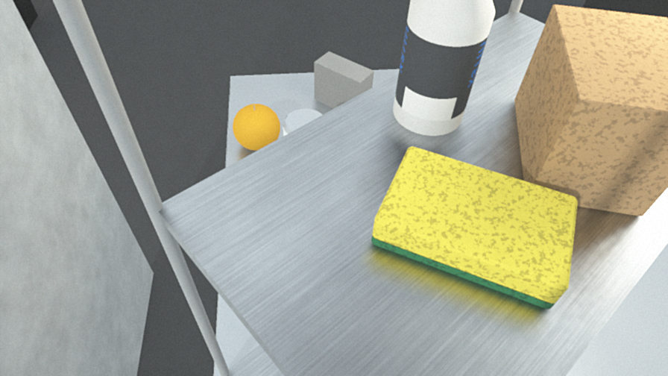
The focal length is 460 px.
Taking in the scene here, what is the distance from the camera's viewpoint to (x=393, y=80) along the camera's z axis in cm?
40.2

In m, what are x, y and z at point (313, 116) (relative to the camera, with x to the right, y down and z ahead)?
(-0.030, -0.105, 0.675)

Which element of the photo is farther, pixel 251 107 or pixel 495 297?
pixel 251 107

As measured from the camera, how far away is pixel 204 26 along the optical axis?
2.472m

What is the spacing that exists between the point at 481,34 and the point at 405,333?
0.194 metres

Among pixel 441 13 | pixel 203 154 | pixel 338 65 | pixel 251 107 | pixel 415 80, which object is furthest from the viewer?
pixel 203 154

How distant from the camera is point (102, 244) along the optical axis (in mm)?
1093

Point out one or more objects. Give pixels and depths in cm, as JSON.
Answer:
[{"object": "box", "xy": [340, 80], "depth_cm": 82.1}, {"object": "sponge", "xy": [479, 226], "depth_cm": 26.8}]

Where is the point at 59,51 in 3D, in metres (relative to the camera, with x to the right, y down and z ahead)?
(-1.370, -0.682, 2.278)

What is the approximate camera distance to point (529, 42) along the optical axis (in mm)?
451

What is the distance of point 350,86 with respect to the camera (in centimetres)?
81.4

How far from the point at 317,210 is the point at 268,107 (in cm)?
49.9

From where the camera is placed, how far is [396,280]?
27.1cm

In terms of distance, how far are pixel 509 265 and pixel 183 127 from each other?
1862mm

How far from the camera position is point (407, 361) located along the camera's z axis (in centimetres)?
24.0

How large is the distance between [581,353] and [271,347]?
0.545 feet

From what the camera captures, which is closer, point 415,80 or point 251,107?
point 415,80

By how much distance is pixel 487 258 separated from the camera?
25.4cm
